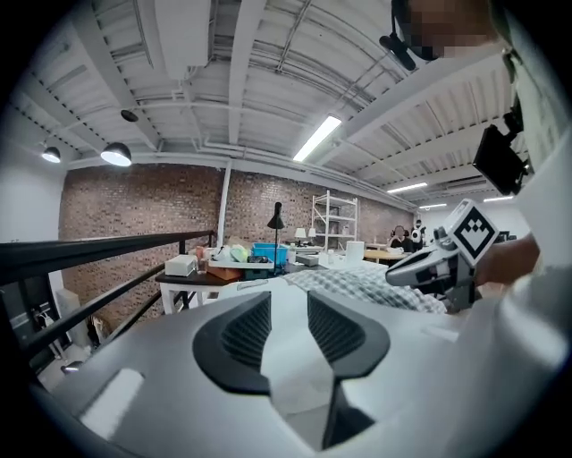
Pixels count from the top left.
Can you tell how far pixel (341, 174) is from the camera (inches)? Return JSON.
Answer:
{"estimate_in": 128.7}
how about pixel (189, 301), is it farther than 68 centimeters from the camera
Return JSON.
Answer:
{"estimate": true}
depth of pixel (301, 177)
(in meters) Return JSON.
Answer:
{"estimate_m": 3.402}
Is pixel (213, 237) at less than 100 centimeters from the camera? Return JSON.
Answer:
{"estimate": false}
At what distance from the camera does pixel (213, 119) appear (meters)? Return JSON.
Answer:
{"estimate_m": 1.881}
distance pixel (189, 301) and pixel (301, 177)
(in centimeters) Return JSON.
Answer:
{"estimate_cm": 337.6}
